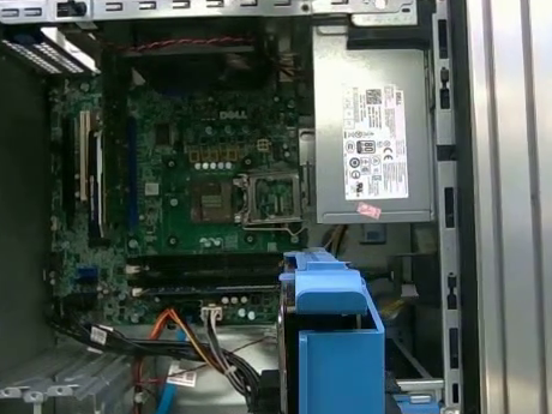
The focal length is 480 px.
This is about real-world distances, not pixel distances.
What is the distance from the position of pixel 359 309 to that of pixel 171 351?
331 mm

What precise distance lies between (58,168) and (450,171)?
0.36 metres

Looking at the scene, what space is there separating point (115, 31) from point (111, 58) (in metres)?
0.09

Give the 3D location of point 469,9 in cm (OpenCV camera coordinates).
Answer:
(20.0, -20.5, 48.3)

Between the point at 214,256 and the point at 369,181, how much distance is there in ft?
0.64

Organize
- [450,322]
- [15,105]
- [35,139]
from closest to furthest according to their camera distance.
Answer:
[450,322]
[15,105]
[35,139]

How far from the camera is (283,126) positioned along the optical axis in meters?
0.46

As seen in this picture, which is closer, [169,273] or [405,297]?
[405,297]

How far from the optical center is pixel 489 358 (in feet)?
1.54

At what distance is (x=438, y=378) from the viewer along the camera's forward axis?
314 millimetres

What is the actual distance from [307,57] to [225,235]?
191 mm

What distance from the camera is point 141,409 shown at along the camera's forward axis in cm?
40.5

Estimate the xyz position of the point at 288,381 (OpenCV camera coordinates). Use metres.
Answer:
(0.003, 0.042, 0.114)

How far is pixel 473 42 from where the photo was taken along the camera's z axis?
1.580ft

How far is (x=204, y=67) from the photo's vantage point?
35.6 cm

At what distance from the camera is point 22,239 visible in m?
0.41

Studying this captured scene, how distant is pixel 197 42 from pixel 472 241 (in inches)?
8.79

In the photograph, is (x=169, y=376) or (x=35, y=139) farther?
(x=35, y=139)

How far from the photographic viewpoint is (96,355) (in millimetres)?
424

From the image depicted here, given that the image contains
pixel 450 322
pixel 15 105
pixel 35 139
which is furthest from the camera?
pixel 35 139

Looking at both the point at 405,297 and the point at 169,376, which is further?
the point at 169,376

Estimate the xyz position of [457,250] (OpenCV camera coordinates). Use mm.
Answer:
(119, 28, 306)

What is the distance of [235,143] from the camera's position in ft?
1.52
